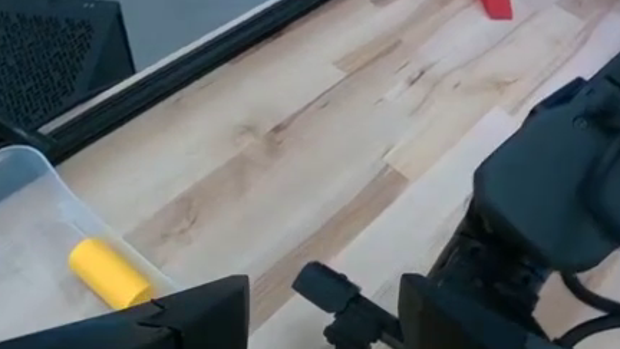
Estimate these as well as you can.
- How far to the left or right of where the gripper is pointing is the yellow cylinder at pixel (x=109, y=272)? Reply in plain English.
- The arm's lateral step to align the jaws with the yellow cylinder at pixel (x=109, y=272) is 0.134 m left.
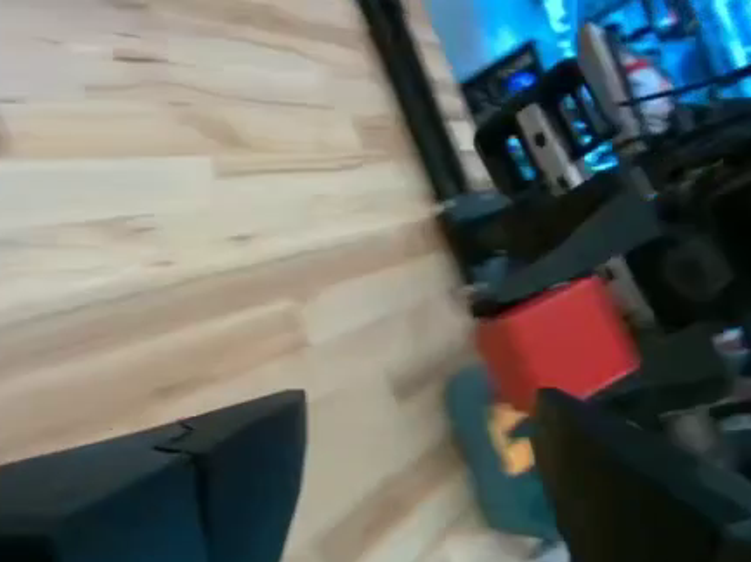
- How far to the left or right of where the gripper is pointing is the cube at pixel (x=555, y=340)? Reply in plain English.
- The arm's lateral step to align the jaws with the cube at pixel (x=555, y=340) is 0.043 m right.
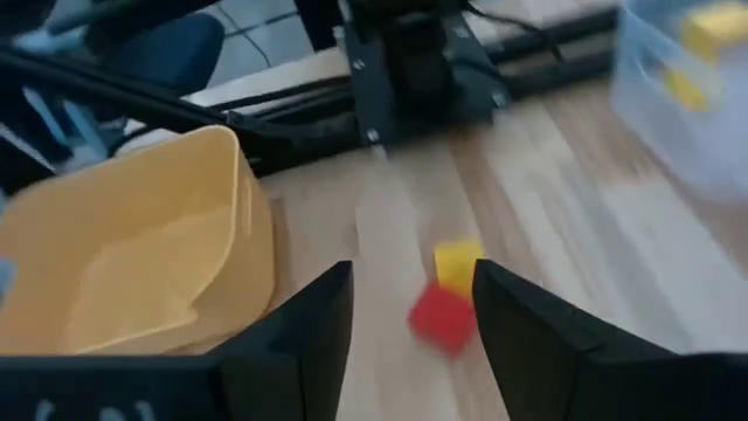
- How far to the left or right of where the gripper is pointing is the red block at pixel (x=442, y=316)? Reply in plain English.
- The arm's lateral step to align the jaws with the red block at pixel (x=442, y=316) is 0.024 m right.
